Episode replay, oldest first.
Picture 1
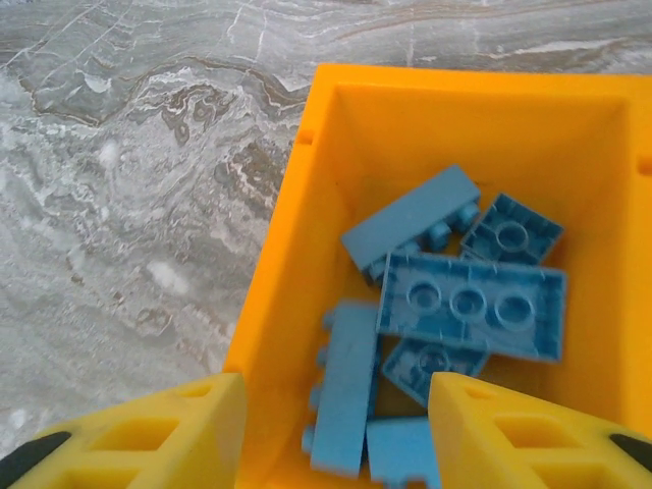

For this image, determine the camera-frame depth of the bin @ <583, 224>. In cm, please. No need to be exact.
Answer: About 15 centimeters
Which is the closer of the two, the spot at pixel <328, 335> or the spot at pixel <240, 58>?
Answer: The spot at pixel <328, 335>
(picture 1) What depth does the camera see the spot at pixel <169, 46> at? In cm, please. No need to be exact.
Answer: About 30 centimeters
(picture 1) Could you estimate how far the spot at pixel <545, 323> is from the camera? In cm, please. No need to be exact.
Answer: About 15 centimeters
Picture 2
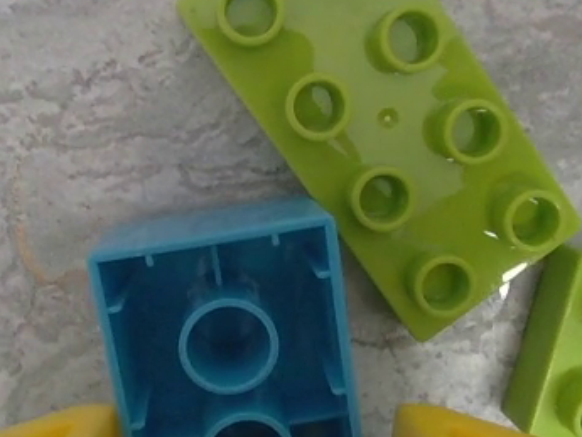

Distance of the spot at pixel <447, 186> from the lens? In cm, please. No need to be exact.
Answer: About 10 centimeters
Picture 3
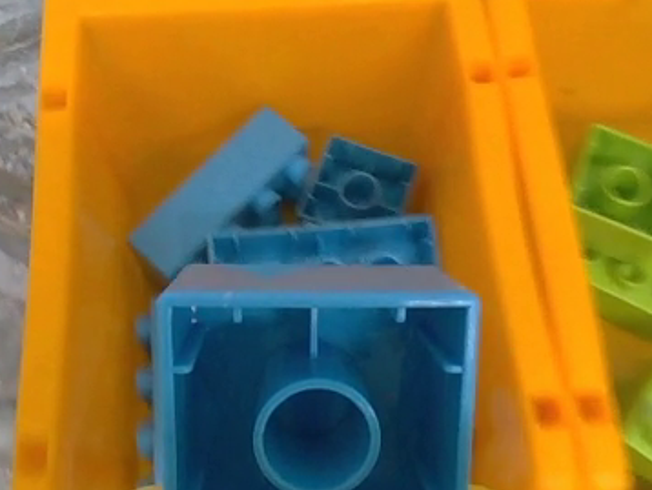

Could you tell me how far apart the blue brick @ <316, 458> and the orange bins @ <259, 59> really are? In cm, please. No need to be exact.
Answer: About 15 centimeters
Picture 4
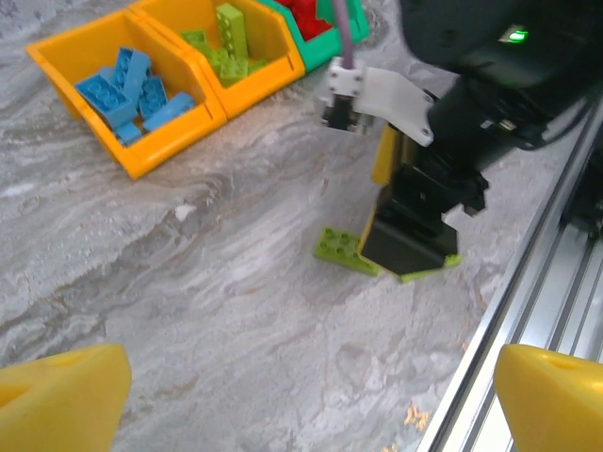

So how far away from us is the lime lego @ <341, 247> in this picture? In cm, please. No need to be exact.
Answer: About 35 centimeters
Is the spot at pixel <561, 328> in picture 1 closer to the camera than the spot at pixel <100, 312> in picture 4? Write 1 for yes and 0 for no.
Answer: 1
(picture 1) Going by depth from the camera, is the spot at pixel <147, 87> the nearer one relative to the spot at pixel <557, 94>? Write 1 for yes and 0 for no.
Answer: 0
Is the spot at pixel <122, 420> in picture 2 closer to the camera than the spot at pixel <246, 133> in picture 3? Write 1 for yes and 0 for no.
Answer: 1
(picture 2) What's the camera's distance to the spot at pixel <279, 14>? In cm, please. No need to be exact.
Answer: About 9 centimeters
